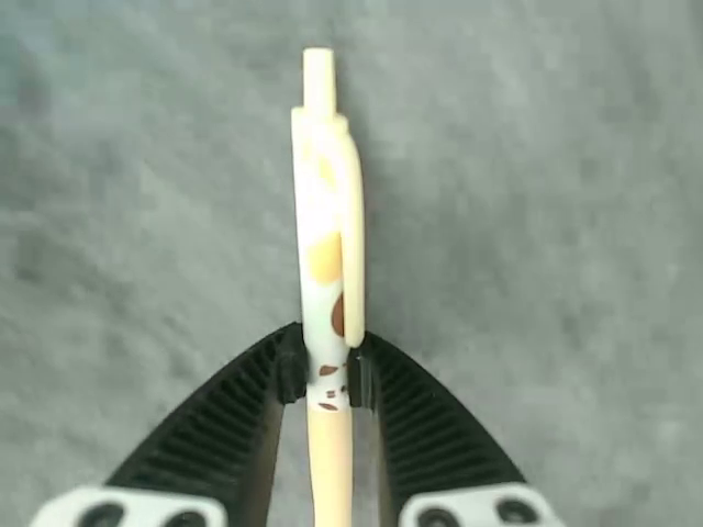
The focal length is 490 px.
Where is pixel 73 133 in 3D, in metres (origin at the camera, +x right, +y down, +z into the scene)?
(-0.059, -0.027, 0.102)

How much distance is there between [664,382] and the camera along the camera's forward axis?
0.13 m

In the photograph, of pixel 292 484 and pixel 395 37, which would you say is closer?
pixel 395 37

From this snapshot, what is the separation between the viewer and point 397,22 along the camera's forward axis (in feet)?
0.30

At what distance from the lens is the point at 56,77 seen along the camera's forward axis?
0.319ft

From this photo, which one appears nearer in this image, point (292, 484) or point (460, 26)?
point (460, 26)

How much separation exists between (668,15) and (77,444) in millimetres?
179

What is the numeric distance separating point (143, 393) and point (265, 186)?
0.232 ft

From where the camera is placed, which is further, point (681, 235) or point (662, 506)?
point (662, 506)

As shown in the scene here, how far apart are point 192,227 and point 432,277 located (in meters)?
0.06

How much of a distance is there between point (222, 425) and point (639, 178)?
98 millimetres

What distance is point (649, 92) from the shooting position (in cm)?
9.7

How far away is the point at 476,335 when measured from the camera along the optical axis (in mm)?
124

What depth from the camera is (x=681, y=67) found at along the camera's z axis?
0.10 meters

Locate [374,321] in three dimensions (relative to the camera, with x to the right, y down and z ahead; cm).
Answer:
(0.3, 1.4, 12.2)

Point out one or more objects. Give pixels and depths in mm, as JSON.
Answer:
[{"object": "cream pen", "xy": [323, 221], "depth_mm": 101}]

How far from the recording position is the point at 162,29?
93mm

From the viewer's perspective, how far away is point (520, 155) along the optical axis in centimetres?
10.3
